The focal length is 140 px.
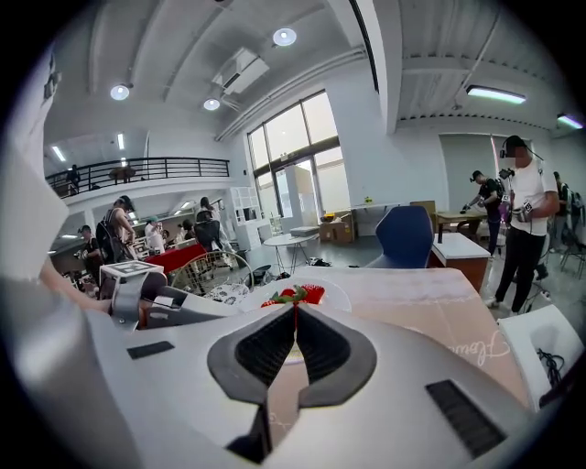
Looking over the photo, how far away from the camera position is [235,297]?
0.733 metres

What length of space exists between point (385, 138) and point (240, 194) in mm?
4131

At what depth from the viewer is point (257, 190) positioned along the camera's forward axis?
492.2 cm

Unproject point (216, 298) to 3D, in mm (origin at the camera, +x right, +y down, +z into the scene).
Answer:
(-503, 397, 762)

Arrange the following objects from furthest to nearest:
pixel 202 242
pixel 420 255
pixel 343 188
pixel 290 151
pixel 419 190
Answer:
pixel 290 151
pixel 343 188
pixel 419 190
pixel 202 242
pixel 420 255

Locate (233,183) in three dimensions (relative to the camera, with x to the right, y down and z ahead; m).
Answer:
(-2.596, -2.188, 5.308)

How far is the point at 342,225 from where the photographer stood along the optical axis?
2910 millimetres

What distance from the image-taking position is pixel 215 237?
2309mm

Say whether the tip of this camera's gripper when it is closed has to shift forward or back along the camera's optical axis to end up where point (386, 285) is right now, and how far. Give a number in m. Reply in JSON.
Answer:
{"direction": "forward", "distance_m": 0.260}

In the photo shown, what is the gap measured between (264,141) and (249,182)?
164.0 cm

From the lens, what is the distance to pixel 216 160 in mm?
4786

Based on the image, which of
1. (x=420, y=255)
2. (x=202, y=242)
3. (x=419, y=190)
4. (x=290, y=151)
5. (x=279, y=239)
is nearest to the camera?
(x=420, y=255)

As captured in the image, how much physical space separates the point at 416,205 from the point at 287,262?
7.086 ft

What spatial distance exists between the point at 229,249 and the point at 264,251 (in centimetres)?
99.5

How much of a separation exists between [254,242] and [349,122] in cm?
404.3

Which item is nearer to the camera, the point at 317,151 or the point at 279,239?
the point at 279,239

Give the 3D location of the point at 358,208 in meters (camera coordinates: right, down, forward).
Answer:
(1.396, -0.609, 2.889)

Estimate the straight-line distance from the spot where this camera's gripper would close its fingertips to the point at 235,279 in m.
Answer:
2.321

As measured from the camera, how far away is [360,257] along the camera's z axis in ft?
7.037

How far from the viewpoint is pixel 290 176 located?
294.6 centimetres

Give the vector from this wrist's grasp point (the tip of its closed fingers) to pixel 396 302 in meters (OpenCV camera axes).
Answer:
(0.265, 0.120, 0.182)

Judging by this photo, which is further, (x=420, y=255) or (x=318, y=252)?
(x=318, y=252)

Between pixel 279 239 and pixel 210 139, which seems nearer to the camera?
pixel 279 239

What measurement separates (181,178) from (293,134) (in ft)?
13.076

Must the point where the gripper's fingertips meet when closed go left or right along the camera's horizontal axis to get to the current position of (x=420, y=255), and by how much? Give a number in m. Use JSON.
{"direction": "right", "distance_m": 0.854}

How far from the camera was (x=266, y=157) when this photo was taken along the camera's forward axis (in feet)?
14.908

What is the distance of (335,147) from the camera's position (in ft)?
11.043
